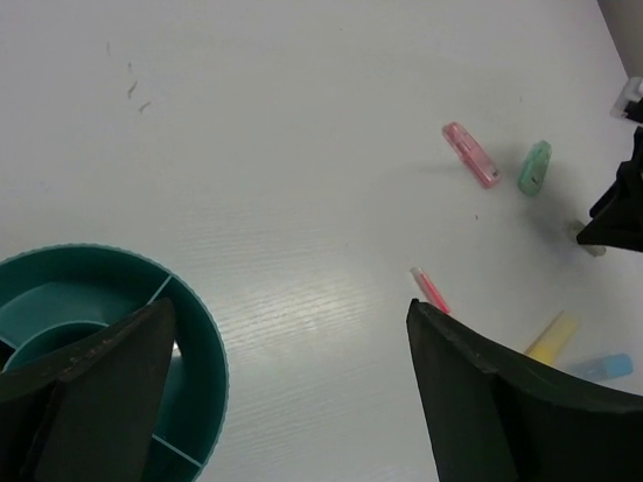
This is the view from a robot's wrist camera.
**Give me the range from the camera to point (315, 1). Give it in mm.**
498 mm

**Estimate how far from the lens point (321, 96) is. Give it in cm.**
46.1 cm

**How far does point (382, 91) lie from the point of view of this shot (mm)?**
499 mm

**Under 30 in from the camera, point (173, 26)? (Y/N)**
Y

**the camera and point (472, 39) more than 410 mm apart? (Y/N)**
Y

